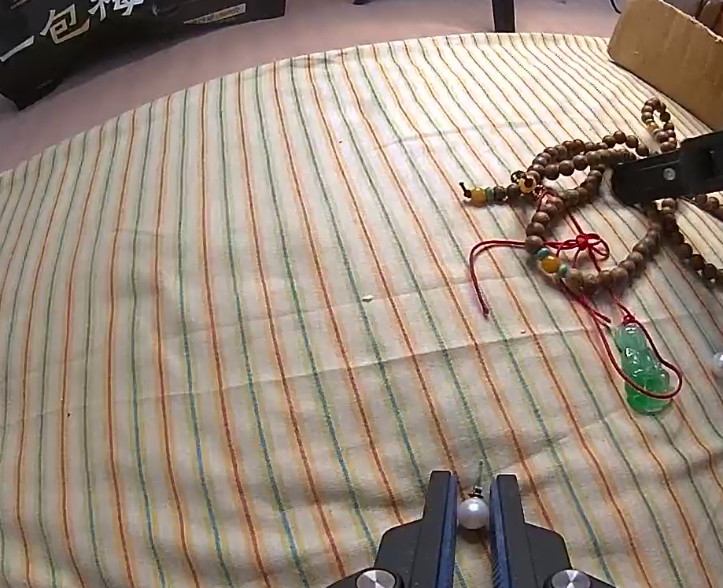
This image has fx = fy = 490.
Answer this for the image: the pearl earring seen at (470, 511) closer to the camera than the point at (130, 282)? yep
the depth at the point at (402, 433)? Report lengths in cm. The depth is 12.6 cm.
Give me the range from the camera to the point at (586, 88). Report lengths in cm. About 24.8 cm from the camera.
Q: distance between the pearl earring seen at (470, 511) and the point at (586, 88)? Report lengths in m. Best guess: 0.248 m.
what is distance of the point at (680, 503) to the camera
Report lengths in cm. That's 10.8 cm.
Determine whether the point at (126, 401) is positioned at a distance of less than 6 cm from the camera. nope
